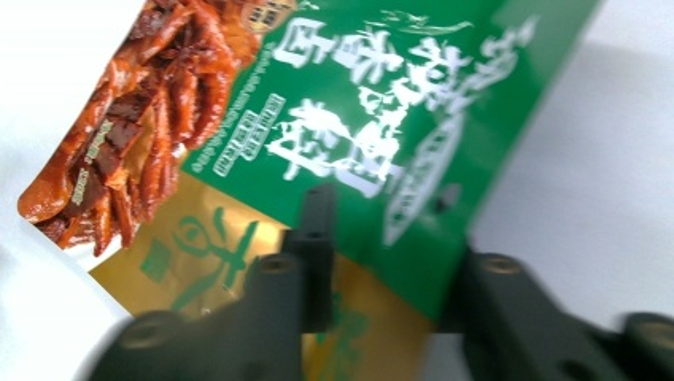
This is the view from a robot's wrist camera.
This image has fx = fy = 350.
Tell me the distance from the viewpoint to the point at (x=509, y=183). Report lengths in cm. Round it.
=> 11 centimeters.
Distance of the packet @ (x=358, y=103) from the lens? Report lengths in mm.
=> 121 millimeters.
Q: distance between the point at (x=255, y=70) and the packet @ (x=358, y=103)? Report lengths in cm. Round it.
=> 5 centimeters.
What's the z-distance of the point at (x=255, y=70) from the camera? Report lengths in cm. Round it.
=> 14 centimeters.
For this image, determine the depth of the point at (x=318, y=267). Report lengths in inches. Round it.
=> 3 inches.
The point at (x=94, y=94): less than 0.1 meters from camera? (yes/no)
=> No.
